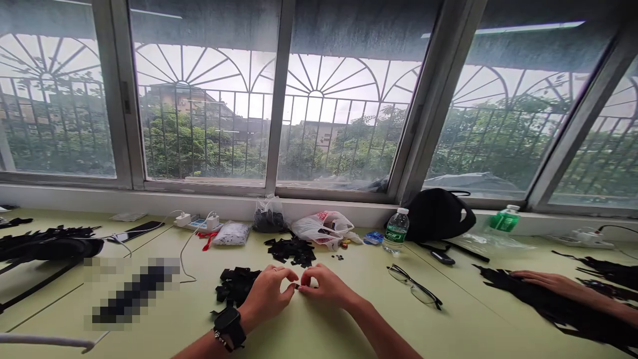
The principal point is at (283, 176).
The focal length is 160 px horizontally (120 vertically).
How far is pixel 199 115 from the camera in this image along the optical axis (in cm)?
610.3

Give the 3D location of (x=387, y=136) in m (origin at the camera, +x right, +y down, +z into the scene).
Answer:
(1.494, -0.756, 2.241)

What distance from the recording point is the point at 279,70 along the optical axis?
2.120ft

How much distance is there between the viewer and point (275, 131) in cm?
73.2

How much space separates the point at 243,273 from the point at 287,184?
787 mm

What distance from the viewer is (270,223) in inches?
25.40

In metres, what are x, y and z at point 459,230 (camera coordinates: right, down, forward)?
(0.773, 0.315, 0.683)

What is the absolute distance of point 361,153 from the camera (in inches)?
82.92

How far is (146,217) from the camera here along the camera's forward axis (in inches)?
29.60

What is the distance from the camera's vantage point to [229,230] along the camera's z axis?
61.7 cm

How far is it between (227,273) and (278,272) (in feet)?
0.602

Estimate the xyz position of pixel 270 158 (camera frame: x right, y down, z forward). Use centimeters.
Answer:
(-6.3, -11.6, 76.2)

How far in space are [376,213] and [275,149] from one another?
2.228 ft

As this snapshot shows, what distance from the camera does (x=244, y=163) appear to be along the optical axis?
669.8 centimetres

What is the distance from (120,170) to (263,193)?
762mm

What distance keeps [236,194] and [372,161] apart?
1.711 m

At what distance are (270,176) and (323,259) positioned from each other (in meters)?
0.499

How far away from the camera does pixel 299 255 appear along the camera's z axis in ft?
1.766
